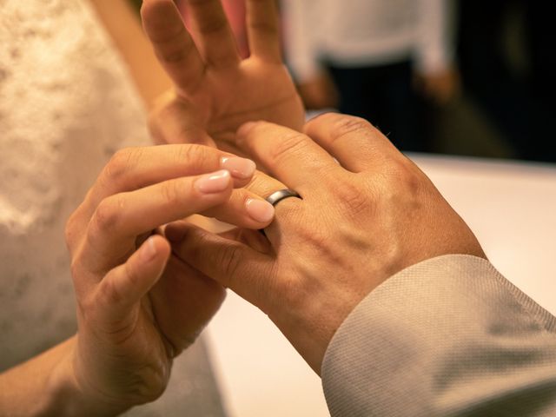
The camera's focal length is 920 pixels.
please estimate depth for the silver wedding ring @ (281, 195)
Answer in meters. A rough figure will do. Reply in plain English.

The depth of the silver wedding ring @ (281, 195) is 0.44 meters.

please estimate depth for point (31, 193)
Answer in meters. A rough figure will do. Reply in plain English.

The depth of point (31, 193) is 0.54 meters.

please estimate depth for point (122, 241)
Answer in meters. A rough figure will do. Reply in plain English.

The depth of point (122, 241) is 0.41 meters.

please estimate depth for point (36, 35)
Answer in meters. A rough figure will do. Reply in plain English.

The depth of point (36, 35) is 0.55 meters.

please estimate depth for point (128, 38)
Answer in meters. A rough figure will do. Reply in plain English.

The depth of point (128, 38) is 0.63 meters.

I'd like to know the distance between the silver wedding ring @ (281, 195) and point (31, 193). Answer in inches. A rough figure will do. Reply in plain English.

The estimated distance from point (31, 193) to the silver wedding ring @ (281, 195) is 7 inches.

